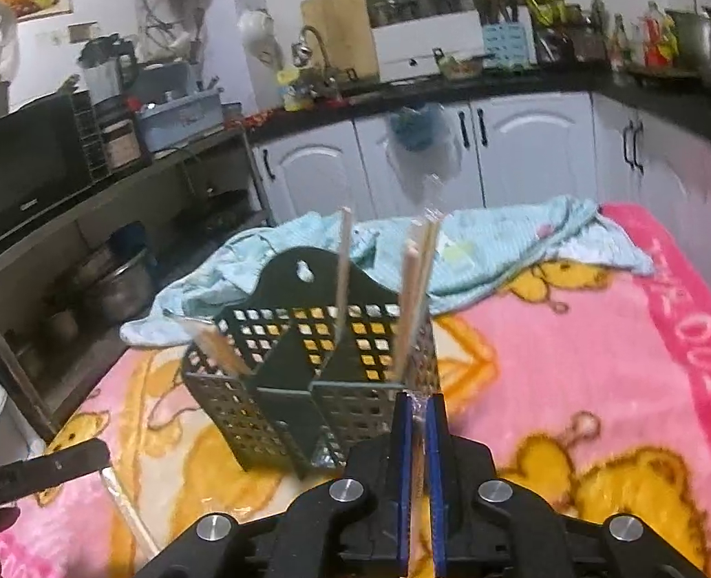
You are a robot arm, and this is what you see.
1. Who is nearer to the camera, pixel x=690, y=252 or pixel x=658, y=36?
pixel x=690, y=252
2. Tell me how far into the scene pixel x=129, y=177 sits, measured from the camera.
1034 mm
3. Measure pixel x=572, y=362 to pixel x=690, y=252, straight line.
456 mm
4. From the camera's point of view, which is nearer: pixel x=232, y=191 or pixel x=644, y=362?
pixel x=644, y=362
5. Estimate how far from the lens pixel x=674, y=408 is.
253 mm
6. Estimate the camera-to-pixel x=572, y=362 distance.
341 mm
